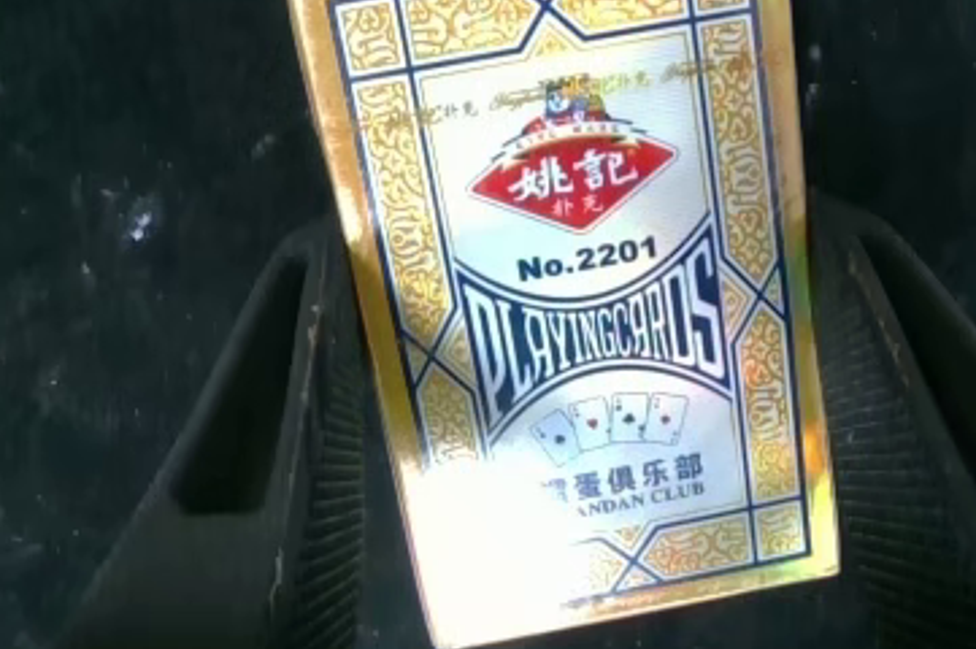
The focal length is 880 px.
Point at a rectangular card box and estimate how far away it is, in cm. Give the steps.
Position in the image: (552, 63)
Opposite edges: (364, 310), (803, 230)
Size in the image = √((803 − 364)² + (310 − 230)²) = 446 px
True size ≈ 5.6 cm
Depth = focal length × true size ÷ size in the image = 880 × 5.6 ÷ 446 = 11.0 cm
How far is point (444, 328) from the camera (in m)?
0.11
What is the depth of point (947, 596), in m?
0.07
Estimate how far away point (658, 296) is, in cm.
11.1
